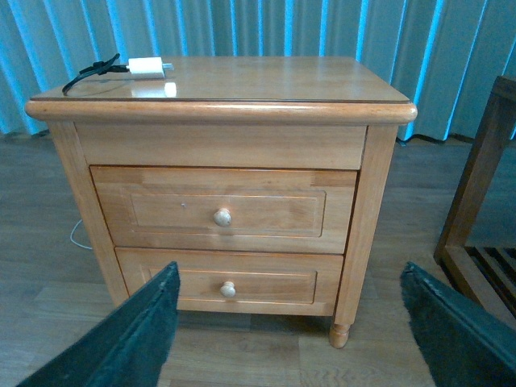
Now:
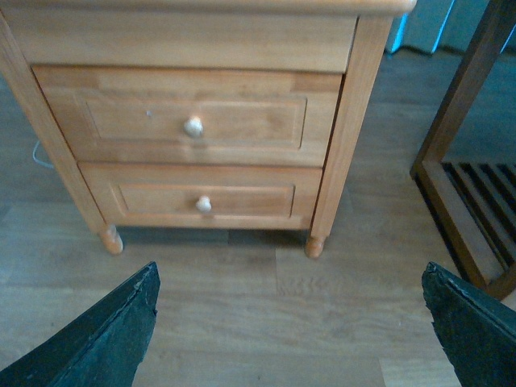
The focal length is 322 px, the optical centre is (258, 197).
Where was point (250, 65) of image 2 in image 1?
[274, 165]
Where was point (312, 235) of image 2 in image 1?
[336, 322]
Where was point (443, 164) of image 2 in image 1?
[467, 249]
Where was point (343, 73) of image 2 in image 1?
[358, 170]
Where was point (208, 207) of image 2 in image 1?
[232, 292]
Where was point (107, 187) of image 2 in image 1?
[138, 270]
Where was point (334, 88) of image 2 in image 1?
[351, 183]
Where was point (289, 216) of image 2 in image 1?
[312, 302]
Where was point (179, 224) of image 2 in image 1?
[203, 308]
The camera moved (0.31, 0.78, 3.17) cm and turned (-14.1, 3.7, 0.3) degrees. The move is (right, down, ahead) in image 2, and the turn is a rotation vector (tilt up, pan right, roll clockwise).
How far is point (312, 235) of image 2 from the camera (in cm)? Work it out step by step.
Match in image 1: (336, 322)
Lens distortion: small
With the camera's turn undone = (336, 322) rotated by (14.1, -3.7, -0.3) degrees = (311, 236)
Parallax in x = 311 - 312 = -1 px, too small to triangulate
Depth: about 60.7 cm
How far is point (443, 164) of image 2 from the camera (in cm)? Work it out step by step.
Match in image 1: (467, 249)
Lens distortion: small
With the camera's turn undone = (467, 249) rotated by (14.1, -3.7, -0.3) degrees = (437, 168)
Parallax in x = 437 - 443 = -6 px, too small to triangulate
Depth: about 82.0 cm
